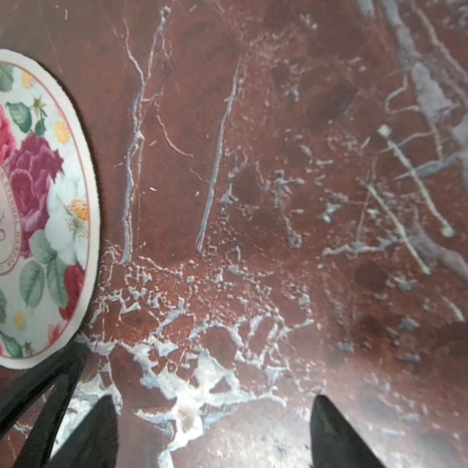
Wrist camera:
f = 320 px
### Could you estimate how far the round rose-printed coaster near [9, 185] is from the fingertips of the gripper?
169 mm.

